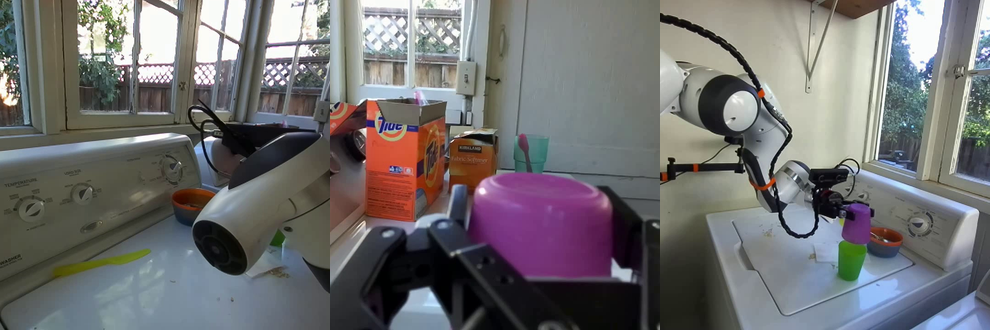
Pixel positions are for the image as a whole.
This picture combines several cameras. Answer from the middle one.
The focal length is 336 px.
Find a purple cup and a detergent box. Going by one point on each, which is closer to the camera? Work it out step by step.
Purple cup: at (542, 229), depth ≈ 11.9 cm
Detergent box: at (393, 176), depth ≈ 61.5 cm
Comparison: 11.9 < 61.5
Answer: purple cup
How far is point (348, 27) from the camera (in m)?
1.205
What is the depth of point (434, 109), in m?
0.675
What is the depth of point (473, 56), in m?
1.175
